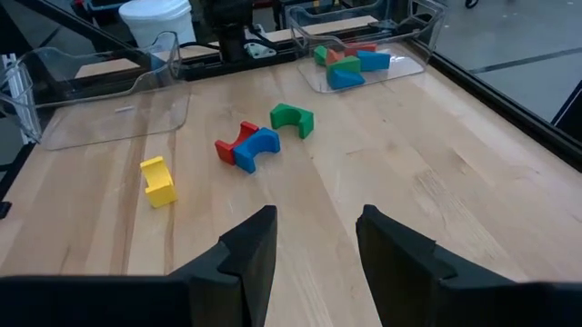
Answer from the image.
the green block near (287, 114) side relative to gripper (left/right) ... left
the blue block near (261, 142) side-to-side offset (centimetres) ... left: 5.5
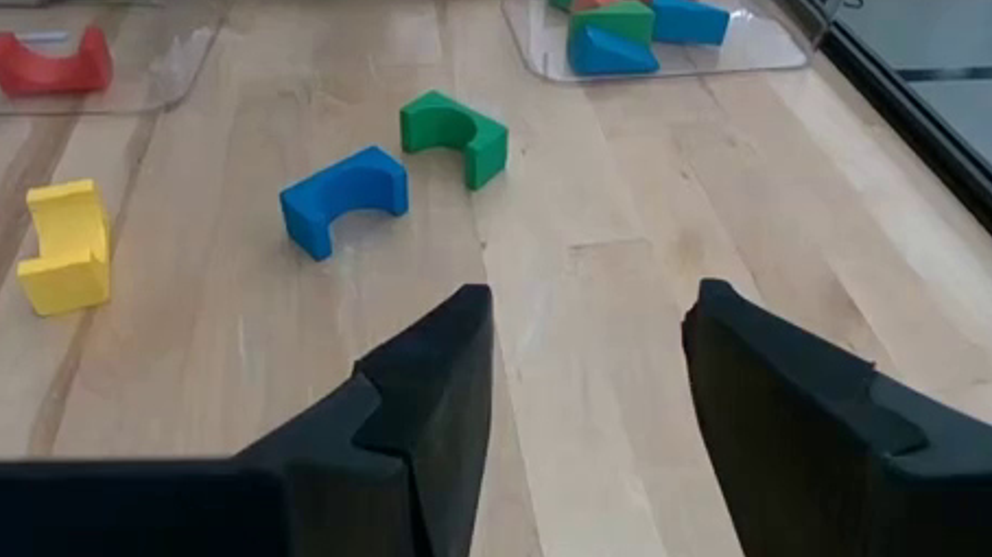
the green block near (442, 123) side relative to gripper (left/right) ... left
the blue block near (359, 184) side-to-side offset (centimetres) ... left: 10.1
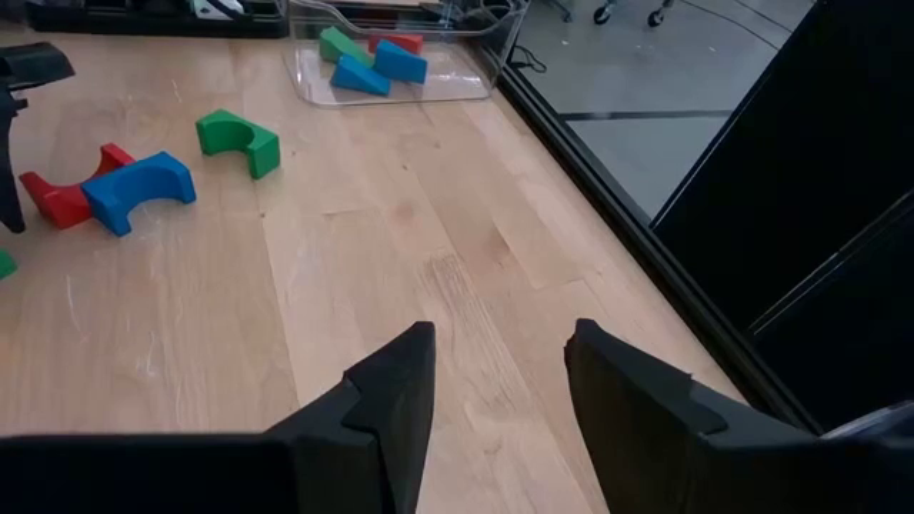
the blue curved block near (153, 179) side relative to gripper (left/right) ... left
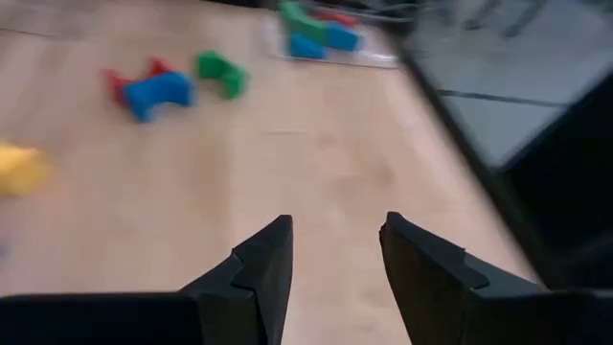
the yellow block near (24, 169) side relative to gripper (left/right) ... left
